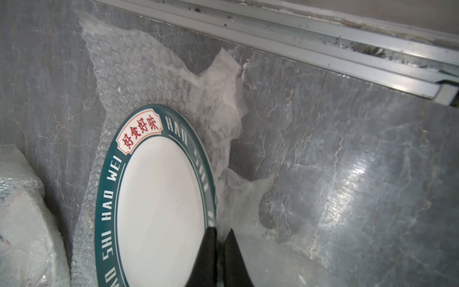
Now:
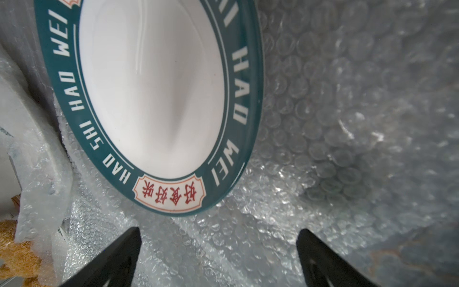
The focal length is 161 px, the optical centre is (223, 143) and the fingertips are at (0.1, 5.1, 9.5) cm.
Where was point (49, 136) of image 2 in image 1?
[58, 243]
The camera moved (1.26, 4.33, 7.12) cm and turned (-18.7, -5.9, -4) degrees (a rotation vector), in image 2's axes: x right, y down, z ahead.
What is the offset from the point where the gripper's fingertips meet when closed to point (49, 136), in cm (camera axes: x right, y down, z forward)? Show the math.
In image 1: (58, 243)
Lens distortion: small
Without the rotation = (58, 243) rotated by (18.7, 5.9, 4) degrees = (101, 167)
Disparity in x = 101 - 49 = 52 px
Pixels from centre = 101 - 223 = -122 px
Depth = (focal length * move right - pixels from centre * move ahead) / disparity = (161 * 1.26 - (-122) * 7.12) / 52 = (202.86 - (-868.64)) / 52 = 1071.5 / 52 = 20.6 cm
Right of the camera = (x - centre x) * depth / focal length = (49 - 223) * 20.6 / 161 = -22.3 cm
Down from the camera = (y - centre y) * depth / focal length = (136 - 143) * 20.6 / 161 = -0.9 cm
Offset = (right, down, depth) - fingertips = (-22.3, -0.9, 20.6) - (0.1, 5.1, 9.5) = (-22.4, -6.0, 11.1) cm
Would closing now pinch that exact spot? no
